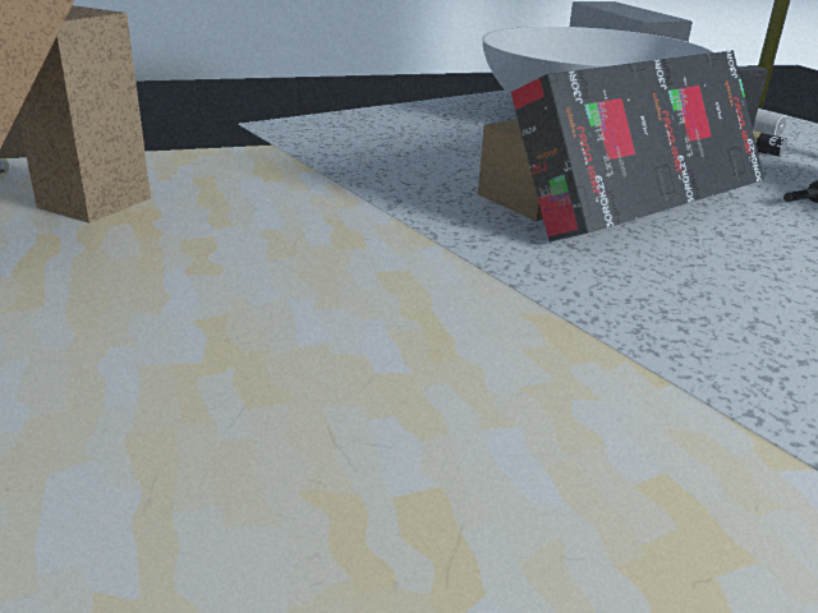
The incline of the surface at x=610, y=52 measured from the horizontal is 60°.
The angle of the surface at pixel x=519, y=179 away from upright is 0°.
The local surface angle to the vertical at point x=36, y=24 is 0°.
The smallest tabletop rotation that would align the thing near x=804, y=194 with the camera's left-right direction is 27°.
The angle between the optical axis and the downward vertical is 62°.
